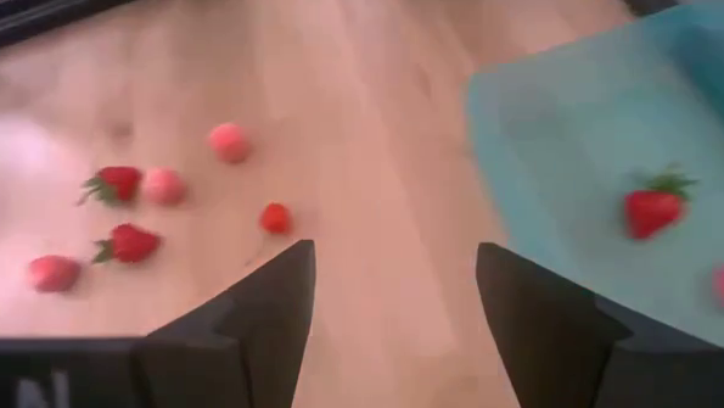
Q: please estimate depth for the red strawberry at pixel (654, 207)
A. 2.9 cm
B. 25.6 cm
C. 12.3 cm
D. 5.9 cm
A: B
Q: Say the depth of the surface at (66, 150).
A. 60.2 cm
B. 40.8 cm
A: B
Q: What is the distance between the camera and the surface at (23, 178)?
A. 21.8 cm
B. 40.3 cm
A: B
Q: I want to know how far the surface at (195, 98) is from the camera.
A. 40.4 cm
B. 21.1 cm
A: A
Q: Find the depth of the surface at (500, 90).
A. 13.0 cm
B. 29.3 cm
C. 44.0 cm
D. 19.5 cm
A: B
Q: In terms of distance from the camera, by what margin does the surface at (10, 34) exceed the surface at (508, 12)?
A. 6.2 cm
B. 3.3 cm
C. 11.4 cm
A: C
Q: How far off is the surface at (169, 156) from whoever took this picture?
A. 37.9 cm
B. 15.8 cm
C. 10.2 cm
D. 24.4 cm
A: A
